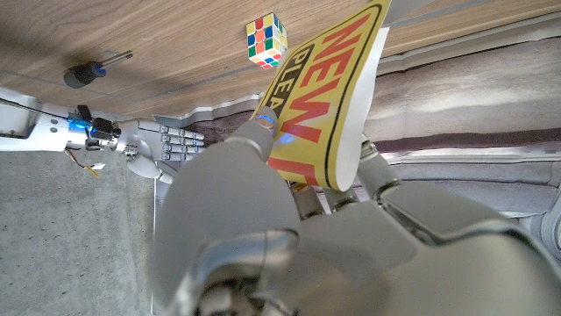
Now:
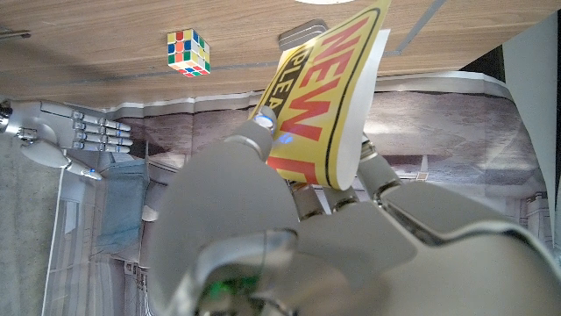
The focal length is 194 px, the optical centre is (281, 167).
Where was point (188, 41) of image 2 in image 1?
[269, 28]
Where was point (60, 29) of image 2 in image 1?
[154, 43]
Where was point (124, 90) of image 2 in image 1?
[196, 96]
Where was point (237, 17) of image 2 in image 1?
out of view
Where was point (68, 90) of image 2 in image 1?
[155, 103]
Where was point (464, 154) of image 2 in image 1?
out of view
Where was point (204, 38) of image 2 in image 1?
[283, 21]
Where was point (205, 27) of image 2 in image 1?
[286, 7]
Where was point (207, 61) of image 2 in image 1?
[285, 48]
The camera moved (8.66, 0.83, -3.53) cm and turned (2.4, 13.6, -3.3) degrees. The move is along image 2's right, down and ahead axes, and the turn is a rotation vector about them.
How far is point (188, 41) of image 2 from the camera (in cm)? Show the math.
In image 1: (269, 28)
Lens distortion: small, but non-square pixels can throw off triangulation
Depth by eye ≈ 36.3 cm
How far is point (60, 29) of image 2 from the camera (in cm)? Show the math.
In image 1: (154, 43)
Lens distortion: small, but non-square pixels can throw off triangulation
Depth by eye ≈ 35.8 cm
